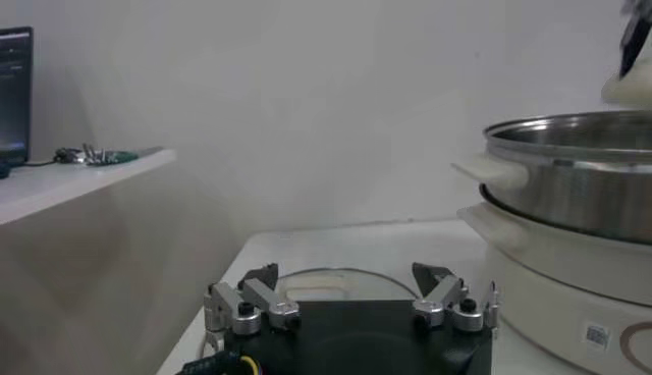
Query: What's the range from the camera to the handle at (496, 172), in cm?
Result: 32.6
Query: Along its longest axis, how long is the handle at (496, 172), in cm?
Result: 7.5
